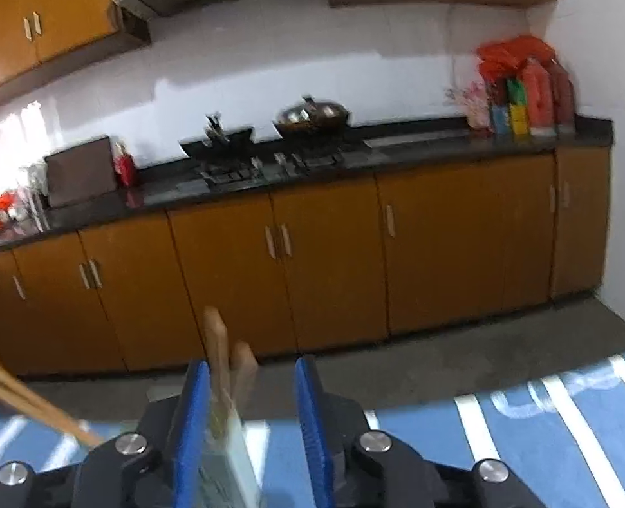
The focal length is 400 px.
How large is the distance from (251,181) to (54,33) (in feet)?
3.630

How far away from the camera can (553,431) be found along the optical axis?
36.7 centimetres

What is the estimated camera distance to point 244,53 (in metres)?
1.691

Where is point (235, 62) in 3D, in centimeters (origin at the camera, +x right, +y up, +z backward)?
(-33.8, 91.3, -170.1)

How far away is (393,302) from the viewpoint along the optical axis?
5.054 feet

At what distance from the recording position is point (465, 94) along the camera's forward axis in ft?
5.931

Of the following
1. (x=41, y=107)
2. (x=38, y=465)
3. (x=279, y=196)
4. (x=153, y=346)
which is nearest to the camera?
(x=38, y=465)

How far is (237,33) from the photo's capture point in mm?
1656

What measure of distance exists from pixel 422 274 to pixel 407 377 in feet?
1.302

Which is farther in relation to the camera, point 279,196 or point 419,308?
point 419,308

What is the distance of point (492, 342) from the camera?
1.521m

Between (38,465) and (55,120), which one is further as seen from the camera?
(55,120)

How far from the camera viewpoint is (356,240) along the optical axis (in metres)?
1.439

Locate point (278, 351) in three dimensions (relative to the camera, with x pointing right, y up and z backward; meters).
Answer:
(-0.135, -0.399, -1.580)

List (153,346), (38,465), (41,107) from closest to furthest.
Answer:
1. (38,465)
2. (153,346)
3. (41,107)

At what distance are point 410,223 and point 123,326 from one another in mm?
1214

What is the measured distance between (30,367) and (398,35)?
2458 mm

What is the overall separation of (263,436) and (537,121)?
1.769m

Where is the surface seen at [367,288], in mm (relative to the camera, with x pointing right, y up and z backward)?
(214, -129, -1512)

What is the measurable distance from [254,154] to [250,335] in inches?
29.65

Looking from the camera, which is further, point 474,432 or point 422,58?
point 422,58

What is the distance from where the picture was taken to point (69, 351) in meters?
1.512

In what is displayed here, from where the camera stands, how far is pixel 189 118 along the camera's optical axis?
1.767 metres
